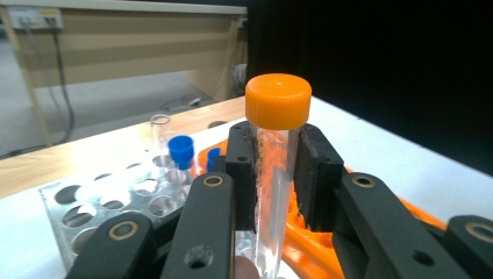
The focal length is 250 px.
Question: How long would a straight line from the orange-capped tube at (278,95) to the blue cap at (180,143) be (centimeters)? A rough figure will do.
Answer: It's about 10 centimeters.

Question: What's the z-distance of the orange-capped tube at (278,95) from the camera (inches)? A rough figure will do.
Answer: About 3 inches from the camera.

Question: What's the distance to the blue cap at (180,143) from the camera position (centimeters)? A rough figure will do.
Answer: It's 16 centimeters away.

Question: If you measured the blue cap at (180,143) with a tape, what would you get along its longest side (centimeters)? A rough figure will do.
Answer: Somewhere around 2 centimeters.

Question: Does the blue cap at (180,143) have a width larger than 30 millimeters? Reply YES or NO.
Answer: NO.

